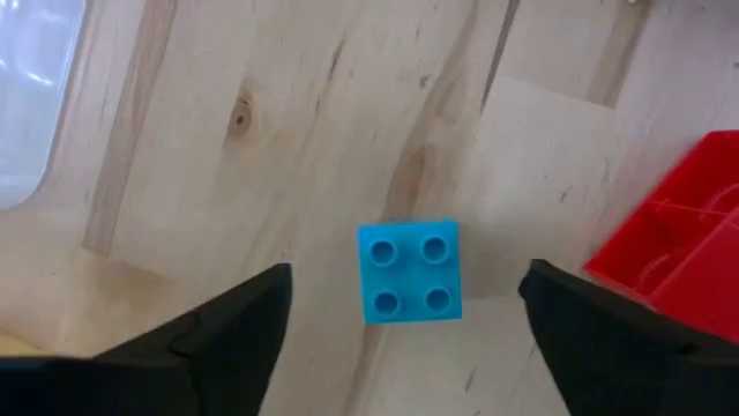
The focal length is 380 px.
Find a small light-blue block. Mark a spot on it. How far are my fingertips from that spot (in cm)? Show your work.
Where the fingertips would meet: pixel (407, 277), depth ≈ 11.0 cm
Small light-blue block: pixel (409, 269), depth ≈ 11.9 cm
Forward = object depth - fingertip depth = 11.9 - 11.0 = 0.9 cm
Right of the fingertips ≈ 0.2 cm
Down from the fingertips ≈ -0.1 cm
Straight-line distance = sqrt(forward^2 + right^2 + down^2) = sqrt(0.9^2 + 0.2^2 + (-0.1)^2) = 0.9 cm
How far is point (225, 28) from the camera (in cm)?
13.8
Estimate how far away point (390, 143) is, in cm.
13.7
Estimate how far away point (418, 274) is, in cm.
11.9
